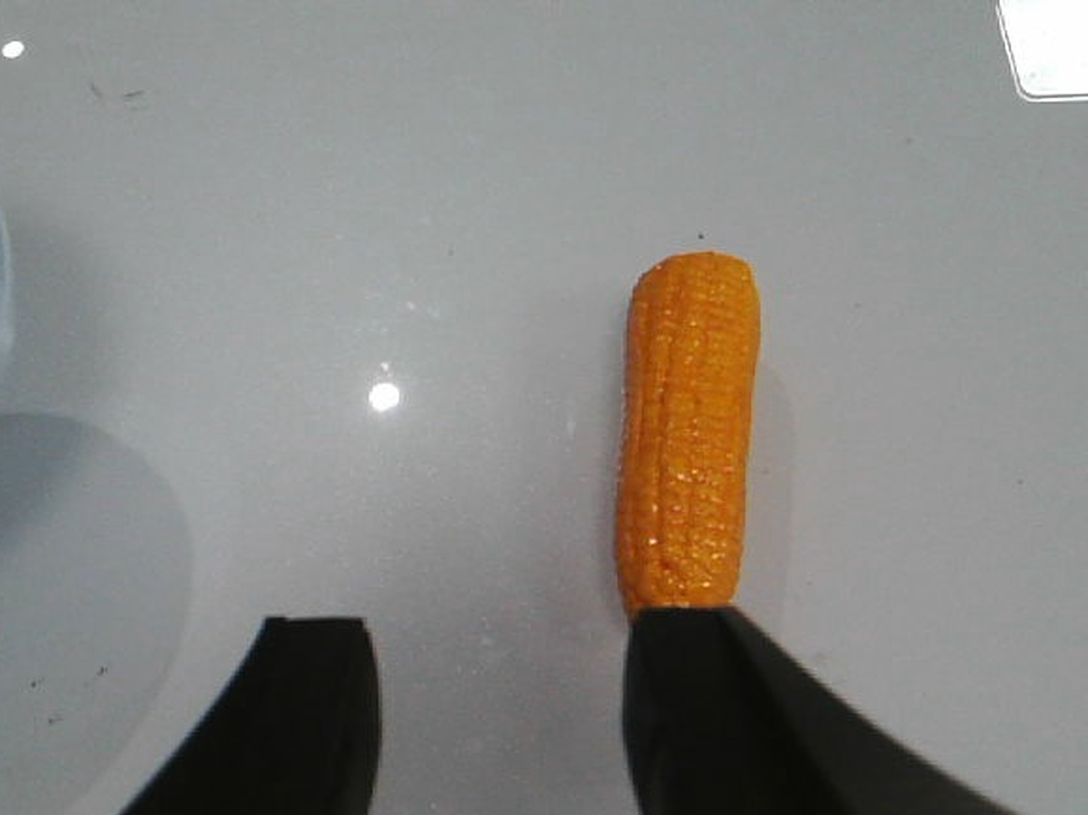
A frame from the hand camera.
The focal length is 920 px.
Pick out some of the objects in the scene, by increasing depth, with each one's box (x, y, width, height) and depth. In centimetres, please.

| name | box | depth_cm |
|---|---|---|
| orange corn cob toy | [616, 252, 143, 365] | 29.3 |
| white rectangular object | [998, 0, 90, 102] | 39.2 |

